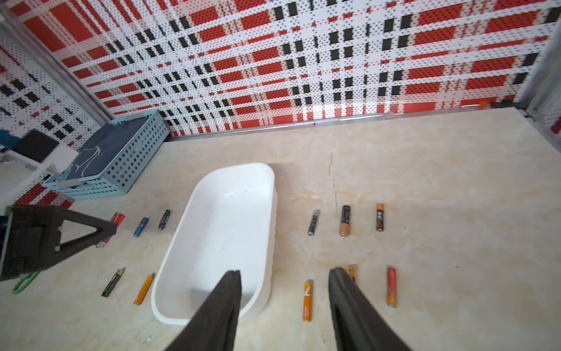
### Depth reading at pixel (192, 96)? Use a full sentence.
Seen from the camera, pixel (192, 96) lies at a depth of 24.6 inches.

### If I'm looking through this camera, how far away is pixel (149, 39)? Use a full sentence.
The depth of pixel (149, 39) is 20.2 inches.

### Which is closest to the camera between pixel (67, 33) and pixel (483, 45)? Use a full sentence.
Depth-wise, of pixel (67, 33) and pixel (483, 45), the nearer is pixel (483, 45).

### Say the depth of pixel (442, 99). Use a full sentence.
Pixel (442, 99) is at a depth of 18.7 inches.

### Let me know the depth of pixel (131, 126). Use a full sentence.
From the viewpoint of this photo, pixel (131, 126) is 26.2 inches away.

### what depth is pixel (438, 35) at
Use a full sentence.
From the lens, pixel (438, 35) is about 15.8 inches away.

